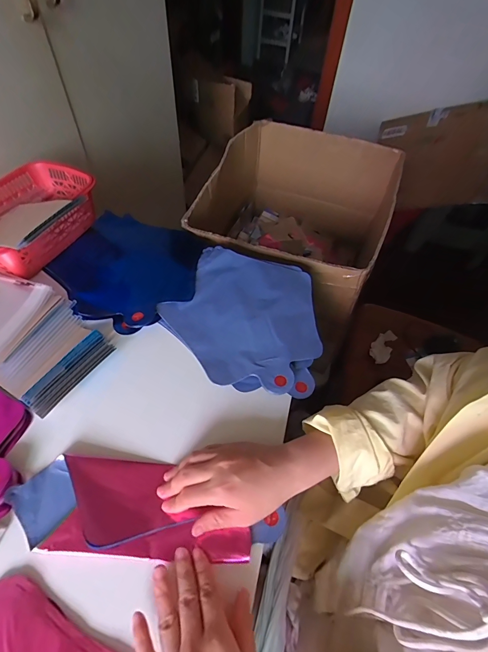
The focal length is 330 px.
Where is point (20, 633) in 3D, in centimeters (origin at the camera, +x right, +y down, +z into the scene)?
(-19.0, 26.1, 28.4)

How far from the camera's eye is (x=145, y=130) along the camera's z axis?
104.7cm

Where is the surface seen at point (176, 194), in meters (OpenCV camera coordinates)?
(-0.243, -0.470, 1.195)

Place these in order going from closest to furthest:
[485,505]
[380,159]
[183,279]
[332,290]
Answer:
1. [485,505]
2. [183,279]
3. [332,290]
4. [380,159]

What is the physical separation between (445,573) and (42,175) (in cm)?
75.3

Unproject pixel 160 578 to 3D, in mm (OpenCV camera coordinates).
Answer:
(-76, 227, 301)

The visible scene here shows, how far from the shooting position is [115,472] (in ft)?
1.177

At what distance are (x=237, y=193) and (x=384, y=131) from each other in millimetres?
1932

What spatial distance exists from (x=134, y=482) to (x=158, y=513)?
0.041m

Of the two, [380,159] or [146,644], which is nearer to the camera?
[146,644]

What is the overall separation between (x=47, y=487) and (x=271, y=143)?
3.057ft

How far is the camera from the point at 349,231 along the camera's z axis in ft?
3.807

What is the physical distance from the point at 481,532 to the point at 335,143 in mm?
923

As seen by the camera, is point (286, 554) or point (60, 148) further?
point (60, 148)

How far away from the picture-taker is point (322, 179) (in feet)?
3.309

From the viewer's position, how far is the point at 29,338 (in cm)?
43.9

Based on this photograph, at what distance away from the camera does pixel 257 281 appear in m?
0.533

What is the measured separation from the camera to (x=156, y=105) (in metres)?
1.025

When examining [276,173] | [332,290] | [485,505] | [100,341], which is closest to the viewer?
[485,505]

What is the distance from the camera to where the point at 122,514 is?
1.111ft

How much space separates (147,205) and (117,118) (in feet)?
0.841

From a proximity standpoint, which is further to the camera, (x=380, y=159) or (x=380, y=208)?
(x=380, y=208)

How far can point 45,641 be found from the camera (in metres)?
0.283
